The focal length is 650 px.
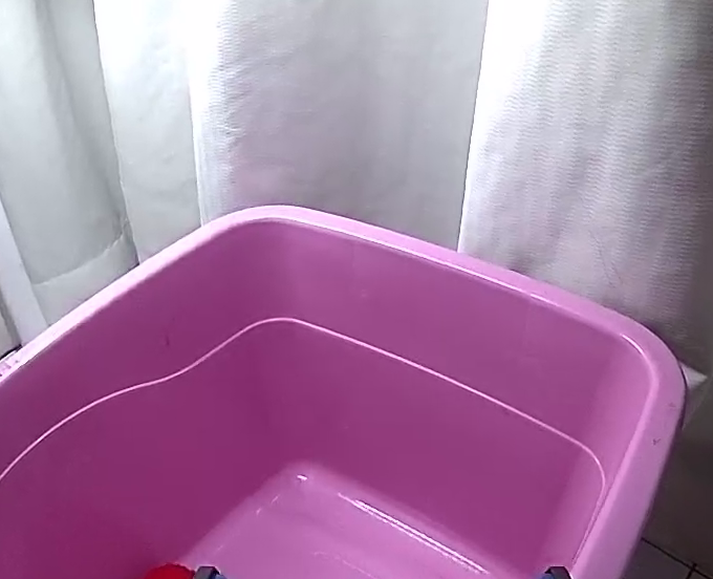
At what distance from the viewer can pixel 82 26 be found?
19.66 inches

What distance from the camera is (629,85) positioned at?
209 mm

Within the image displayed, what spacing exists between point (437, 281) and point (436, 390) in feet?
0.20

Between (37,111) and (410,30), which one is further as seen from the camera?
(37,111)

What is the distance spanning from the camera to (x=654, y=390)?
22.2 centimetres

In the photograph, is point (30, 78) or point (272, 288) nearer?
point (272, 288)

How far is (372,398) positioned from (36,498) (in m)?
0.19

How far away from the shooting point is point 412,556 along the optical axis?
37.1 cm

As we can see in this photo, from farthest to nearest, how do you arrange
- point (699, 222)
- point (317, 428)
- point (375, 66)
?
point (317, 428), point (375, 66), point (699, 222)

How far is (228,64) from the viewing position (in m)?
0.31

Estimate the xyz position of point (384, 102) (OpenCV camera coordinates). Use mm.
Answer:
(15, -106, 353)

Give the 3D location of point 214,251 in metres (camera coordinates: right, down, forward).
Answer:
(-0.074, -0.022, 0.335)

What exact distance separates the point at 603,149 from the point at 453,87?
0.14m

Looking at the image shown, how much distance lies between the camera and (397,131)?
365 millimetres

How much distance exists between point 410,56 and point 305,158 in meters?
0.08

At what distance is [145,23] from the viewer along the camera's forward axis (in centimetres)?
43.6

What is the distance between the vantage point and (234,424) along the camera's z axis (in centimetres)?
38.1

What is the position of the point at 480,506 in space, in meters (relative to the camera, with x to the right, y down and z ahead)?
(0.070, 0.120, 0.344)

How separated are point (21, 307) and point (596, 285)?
0.46 m

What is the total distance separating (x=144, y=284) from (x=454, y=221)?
18.4 cm

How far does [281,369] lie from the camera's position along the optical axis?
386mm

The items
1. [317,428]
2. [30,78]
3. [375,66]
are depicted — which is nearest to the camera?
[375,66]

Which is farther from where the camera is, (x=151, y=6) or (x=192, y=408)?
(x=151, y=6)
